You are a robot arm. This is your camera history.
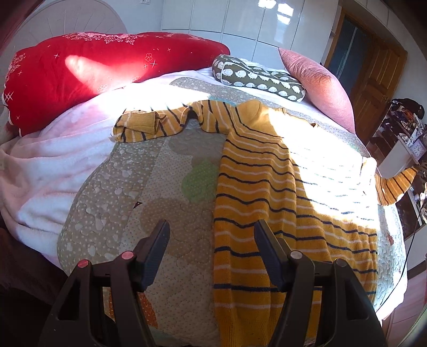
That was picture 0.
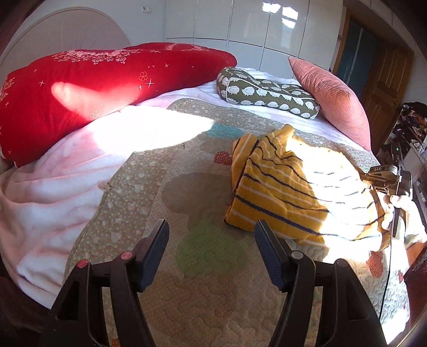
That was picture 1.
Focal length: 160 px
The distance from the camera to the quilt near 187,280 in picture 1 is 177 millimeters.
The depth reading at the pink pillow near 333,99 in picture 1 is 374 millimeters.
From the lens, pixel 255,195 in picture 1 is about 228 millimeters away.
